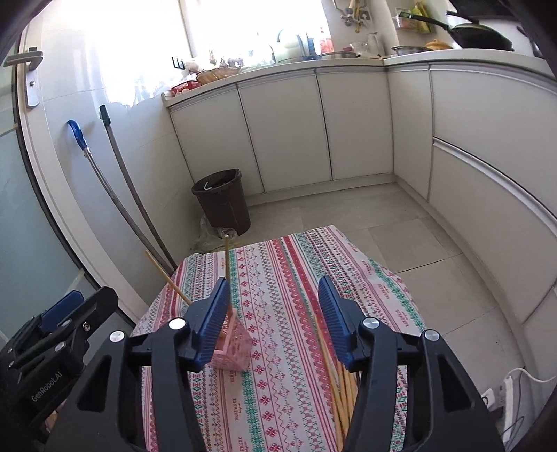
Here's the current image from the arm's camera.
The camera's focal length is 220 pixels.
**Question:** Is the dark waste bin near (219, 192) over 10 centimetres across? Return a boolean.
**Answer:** true

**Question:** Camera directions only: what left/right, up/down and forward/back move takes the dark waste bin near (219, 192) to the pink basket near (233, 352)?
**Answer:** 19.1 centimetres to the right, 34.3 centimetres down, 67.1 centimetres back

